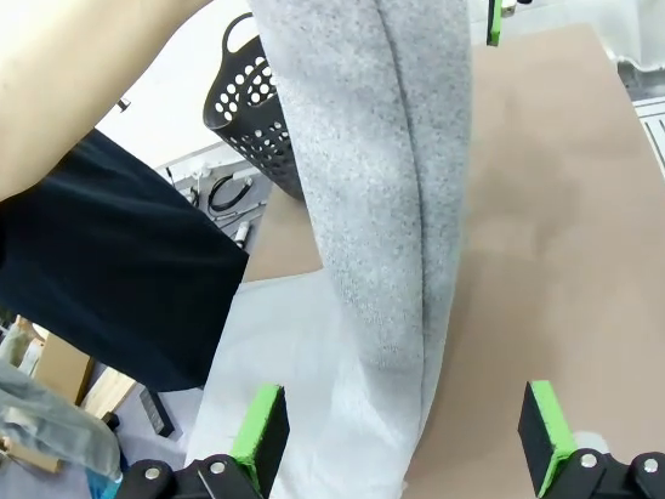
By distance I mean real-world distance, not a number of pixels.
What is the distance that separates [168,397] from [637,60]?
252.1 centimetres

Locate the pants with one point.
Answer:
(391, 171)

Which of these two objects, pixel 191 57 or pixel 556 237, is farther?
pixel 191 57

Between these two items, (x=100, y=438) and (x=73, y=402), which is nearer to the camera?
(x=100, y=438)

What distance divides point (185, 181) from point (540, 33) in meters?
2.429

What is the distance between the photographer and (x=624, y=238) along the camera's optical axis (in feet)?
1.290

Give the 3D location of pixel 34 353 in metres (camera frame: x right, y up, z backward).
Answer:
(-1.758, -0.615, -2.123)

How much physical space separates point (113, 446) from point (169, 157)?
55.00 inches

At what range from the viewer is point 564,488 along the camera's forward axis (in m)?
0.083

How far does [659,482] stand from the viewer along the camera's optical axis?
0.076m

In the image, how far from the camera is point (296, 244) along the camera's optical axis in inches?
24.91

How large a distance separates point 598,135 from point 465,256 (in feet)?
0.800

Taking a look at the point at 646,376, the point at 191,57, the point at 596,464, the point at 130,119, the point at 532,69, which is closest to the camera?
the point at 596,464

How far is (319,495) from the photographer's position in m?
0.400

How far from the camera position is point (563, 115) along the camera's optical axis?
52.3 cm

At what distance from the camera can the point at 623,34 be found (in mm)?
1372

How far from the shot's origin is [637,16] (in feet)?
4.163

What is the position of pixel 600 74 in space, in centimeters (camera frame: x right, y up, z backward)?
(39.5, 25.8, -52.7)
